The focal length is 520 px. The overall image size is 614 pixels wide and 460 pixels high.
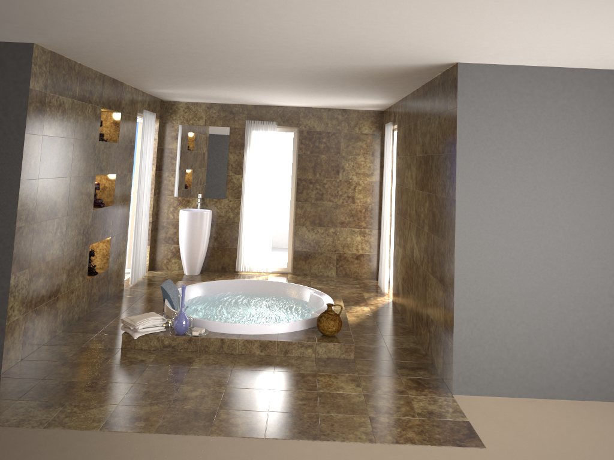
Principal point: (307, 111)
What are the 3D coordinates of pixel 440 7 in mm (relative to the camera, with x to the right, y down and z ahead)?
(698, -542, 2712)

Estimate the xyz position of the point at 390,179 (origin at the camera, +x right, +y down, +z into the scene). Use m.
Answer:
(1.10, 0.91, 6.89)

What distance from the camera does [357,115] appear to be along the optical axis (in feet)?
25.8

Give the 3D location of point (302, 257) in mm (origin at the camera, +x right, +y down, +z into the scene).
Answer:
(-66, 2175, 7662)

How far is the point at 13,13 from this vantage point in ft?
10.6

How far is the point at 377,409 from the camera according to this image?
3540mm

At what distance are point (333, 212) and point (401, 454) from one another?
4.75 metres

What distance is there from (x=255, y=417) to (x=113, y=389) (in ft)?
3.57

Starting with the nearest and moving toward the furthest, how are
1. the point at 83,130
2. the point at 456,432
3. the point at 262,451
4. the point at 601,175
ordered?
the point at 262,451 < the point at 456,432 < the point at 601,175 < the point at 83,130

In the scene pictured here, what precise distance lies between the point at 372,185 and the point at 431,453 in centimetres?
483

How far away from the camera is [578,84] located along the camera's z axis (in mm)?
4069

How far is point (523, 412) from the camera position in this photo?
3607mm

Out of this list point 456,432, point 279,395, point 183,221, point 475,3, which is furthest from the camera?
point 183,221

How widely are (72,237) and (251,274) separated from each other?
10.7 ft

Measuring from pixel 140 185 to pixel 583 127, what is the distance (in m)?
5.17

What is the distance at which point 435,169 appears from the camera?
464 centimetres

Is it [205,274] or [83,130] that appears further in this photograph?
[205,274]

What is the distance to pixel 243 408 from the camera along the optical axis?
3.47 m

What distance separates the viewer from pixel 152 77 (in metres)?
5.60

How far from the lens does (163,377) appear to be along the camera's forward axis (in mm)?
3901

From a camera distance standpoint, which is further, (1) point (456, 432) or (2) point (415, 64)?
(2) point (415, 64)

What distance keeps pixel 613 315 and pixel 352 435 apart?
2.19 metres

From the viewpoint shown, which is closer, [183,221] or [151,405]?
[151,405]
